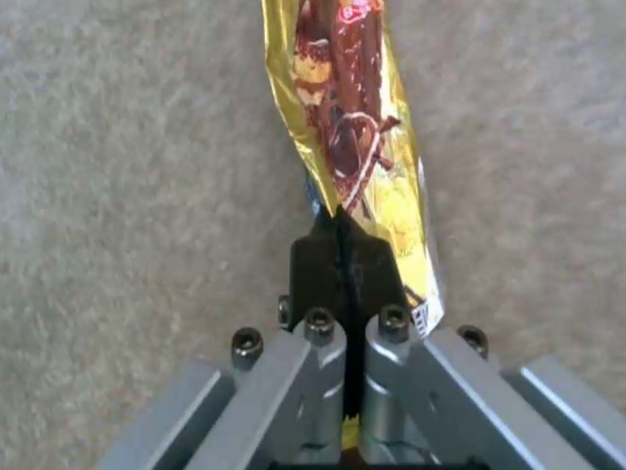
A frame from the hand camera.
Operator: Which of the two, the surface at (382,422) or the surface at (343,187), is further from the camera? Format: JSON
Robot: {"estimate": "surface at (343,187)"}
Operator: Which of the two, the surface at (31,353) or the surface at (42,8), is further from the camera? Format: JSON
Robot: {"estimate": "surface at (42,8)"}
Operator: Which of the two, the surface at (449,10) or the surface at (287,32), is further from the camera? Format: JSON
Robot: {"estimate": "surface at (449,10)"}
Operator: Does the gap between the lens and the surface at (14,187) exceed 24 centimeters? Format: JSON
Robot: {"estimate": false}
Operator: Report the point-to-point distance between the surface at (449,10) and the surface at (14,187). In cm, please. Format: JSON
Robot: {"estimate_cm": 22.7}
